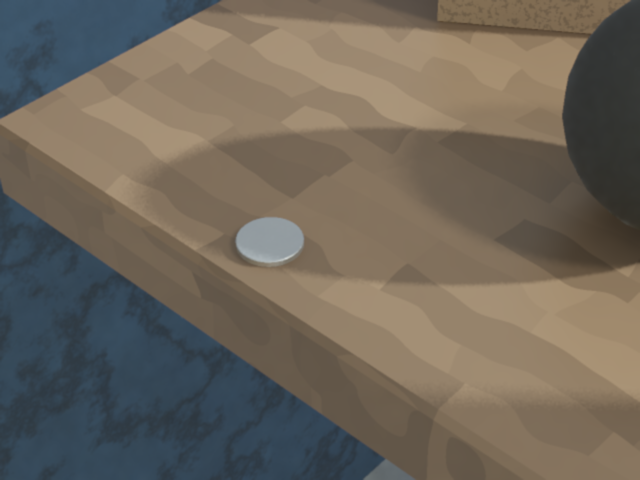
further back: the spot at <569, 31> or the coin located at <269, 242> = The spot at <569, 31>.
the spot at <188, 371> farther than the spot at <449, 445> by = 0.721 metres.
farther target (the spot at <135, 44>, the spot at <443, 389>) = The spot at <135, 44>.
